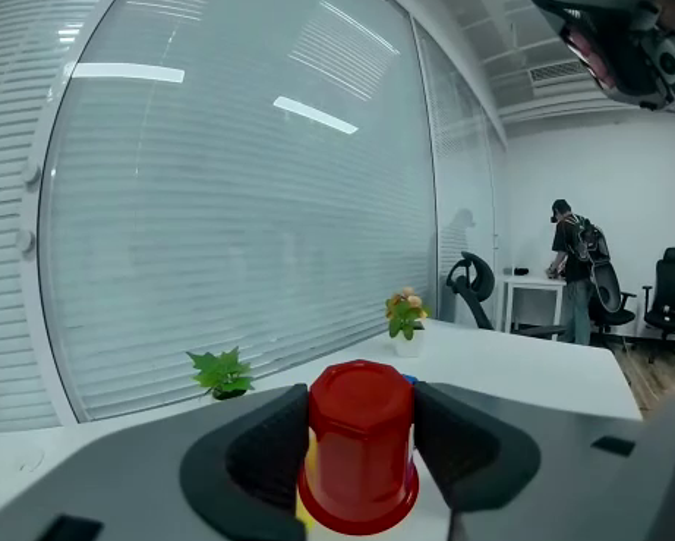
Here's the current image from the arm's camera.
> does the camera sit more than 0.13 m from point [155, 227]
Write 1 for yes and 0 for no.
1
> What is the direct line distance between point [155, 227] and point [297, 271]?
0.27 m
> Given point [483, 225] and point [548, 157], return the one closer to the camera.
Point [483, 225]
> distance camera point [297, 271]
0.46 m
> From where this photo was taken, how far away is point [207, 194]?
0.34 m
